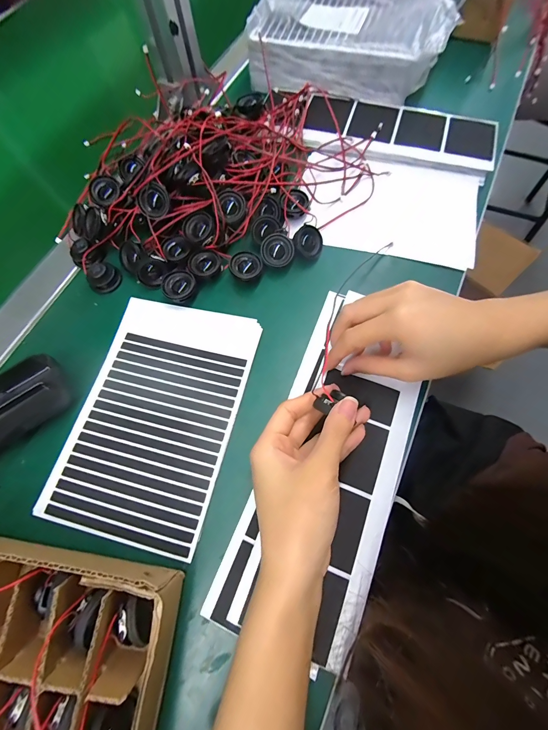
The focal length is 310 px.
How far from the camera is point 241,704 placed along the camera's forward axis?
15.3 cm

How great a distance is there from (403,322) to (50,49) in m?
0.77

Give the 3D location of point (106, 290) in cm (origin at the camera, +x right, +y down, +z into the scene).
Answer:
(-16.4, -7.3, 30.3)

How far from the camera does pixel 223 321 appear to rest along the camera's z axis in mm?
283

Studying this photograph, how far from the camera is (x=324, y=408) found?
0.675 ft

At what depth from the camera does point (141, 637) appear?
177 millimetres

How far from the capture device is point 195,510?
0.22 metres

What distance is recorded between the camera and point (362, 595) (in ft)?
0.67

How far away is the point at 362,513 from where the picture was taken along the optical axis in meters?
0.22

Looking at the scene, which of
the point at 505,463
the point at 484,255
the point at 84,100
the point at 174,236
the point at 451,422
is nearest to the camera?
the point at 174,236

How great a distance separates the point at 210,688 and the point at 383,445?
0.633 ft

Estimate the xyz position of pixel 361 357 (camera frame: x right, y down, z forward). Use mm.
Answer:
(68, -5, 241)

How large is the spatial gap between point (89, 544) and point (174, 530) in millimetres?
60

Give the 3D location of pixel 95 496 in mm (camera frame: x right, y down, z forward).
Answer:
(-132, 97, 228)

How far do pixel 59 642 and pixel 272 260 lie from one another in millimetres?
312

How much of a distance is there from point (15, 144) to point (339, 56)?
0.64m

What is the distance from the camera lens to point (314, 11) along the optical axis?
36.9cm

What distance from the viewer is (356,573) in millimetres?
210

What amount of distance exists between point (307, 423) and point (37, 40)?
2.554ft

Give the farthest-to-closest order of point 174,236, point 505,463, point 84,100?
point 84,100
point 505,463
point 174,236

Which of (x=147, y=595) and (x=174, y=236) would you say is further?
(x=174, y=236)

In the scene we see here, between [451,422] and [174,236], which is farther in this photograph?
[451,422]

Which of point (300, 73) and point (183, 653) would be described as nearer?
point (183, 653)
